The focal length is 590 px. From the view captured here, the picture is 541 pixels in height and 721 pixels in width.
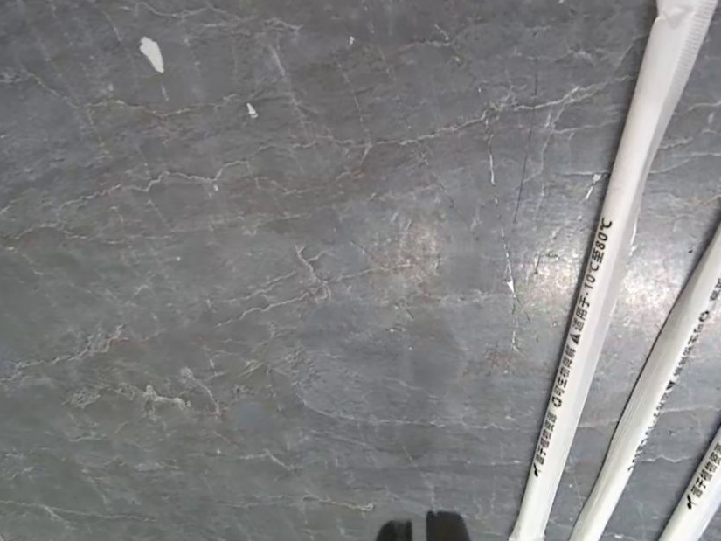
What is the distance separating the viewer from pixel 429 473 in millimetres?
256

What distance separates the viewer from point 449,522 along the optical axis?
0.114 meters

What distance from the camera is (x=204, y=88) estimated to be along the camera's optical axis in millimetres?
187

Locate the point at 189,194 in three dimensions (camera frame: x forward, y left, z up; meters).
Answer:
(0.212, 0.059, 0.026)

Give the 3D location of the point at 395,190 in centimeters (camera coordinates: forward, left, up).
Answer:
(18.7, -1.2, 2.5)

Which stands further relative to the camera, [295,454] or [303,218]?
[295,454]

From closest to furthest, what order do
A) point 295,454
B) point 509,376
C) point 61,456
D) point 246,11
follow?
point 246,11
point 509,376
point 295,454
point 61,456

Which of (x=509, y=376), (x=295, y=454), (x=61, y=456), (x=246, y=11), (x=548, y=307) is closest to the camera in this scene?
(x=246, y=11)

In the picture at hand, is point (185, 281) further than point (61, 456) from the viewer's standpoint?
No

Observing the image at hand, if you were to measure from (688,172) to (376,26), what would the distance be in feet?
0.317

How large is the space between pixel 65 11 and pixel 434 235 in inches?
5.20

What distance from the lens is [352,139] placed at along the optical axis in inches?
7.17

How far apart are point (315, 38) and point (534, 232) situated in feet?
0.284

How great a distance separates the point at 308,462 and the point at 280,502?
1.35 inches

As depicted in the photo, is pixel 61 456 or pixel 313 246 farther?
pixel 61 456

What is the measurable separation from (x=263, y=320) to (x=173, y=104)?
0.082 m

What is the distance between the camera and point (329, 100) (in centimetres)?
17.7

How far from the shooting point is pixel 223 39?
0.176 meters

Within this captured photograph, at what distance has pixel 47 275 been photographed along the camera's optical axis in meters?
0.255

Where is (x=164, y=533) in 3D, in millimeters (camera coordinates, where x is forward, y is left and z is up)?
(341, 103, -131)

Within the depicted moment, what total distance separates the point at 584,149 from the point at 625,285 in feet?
0.154

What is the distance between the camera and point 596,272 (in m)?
0.174

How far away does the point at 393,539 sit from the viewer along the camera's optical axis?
9.5cm
